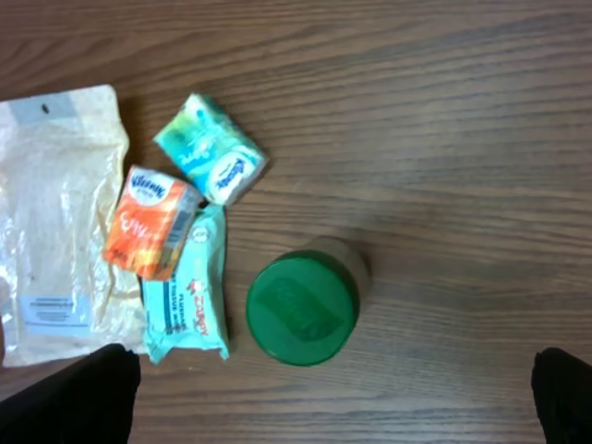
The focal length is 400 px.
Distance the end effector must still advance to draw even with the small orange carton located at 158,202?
194 mm
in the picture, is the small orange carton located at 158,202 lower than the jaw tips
no
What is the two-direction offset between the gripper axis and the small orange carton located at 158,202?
134 mm left / 37 mm down
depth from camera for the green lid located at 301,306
228 mm
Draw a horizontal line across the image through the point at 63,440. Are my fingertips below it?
no
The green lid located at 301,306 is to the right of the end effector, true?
no
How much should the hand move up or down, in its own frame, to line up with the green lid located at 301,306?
68 mm down
